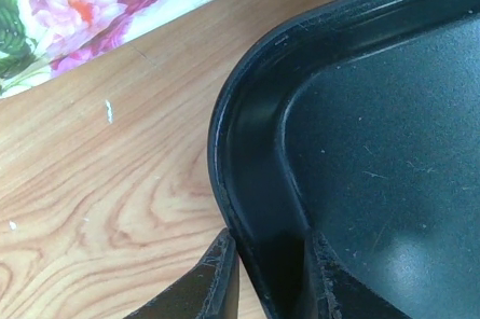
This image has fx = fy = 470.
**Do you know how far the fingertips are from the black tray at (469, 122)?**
Roughly 6.8 centimetres.

